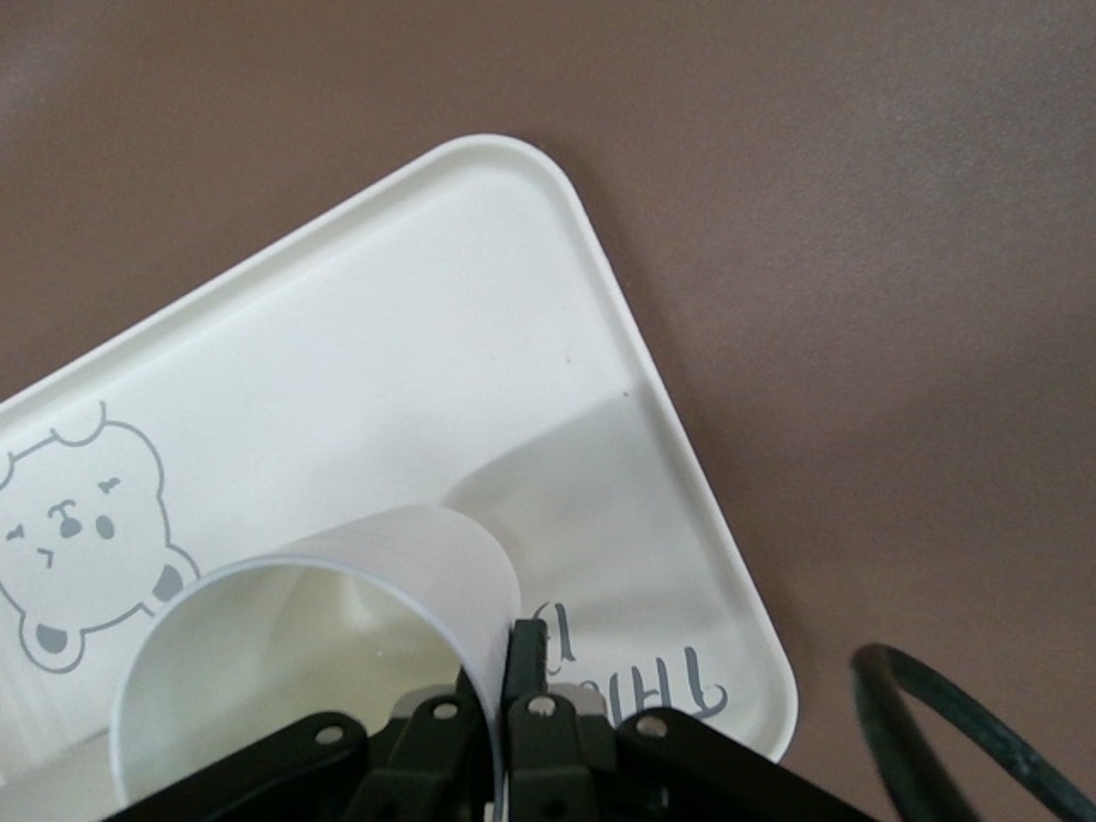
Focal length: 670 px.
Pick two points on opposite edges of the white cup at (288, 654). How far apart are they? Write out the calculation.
True size ≈ 7.3 cm
Edge pixels: (133, 659), (504, 649)
Size in the image = √((504 - 133)² + (659 - 649)²) = 371 px
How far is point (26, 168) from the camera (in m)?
0.251
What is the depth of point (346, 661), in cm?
19.1
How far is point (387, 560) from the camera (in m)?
0.132
